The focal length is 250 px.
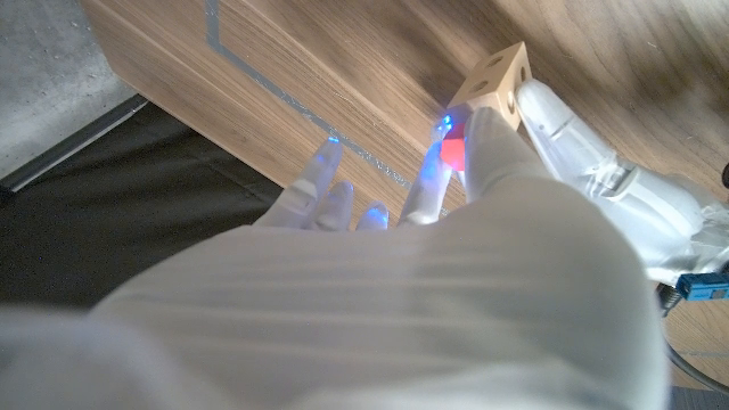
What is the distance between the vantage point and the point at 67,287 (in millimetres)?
421

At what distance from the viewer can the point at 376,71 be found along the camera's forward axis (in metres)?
0.310

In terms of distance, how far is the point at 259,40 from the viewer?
0.337 meters

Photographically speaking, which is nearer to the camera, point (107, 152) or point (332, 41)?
point (332, 41)

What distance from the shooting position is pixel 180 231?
506 mm

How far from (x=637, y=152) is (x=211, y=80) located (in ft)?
1.934

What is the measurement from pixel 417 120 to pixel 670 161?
0.271m

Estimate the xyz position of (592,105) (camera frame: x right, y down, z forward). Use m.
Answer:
(0.225, -0.101, 0.257)

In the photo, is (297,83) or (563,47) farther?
(297,83)

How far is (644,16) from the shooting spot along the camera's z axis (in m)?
0.201

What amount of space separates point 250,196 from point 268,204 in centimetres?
4.2

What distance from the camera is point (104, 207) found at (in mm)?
469

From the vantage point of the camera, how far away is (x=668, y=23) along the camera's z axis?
7.83 inches

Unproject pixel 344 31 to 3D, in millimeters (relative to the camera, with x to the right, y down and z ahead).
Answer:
(-28, -191, 289)

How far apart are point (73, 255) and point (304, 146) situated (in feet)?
1.400

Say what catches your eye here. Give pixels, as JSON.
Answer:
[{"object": "block", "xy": [499, 78]}, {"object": "small red-headed screw", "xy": [452, 153]}]

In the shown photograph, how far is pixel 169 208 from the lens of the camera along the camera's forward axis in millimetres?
509

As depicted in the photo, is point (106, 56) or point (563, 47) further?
point (106, 56)
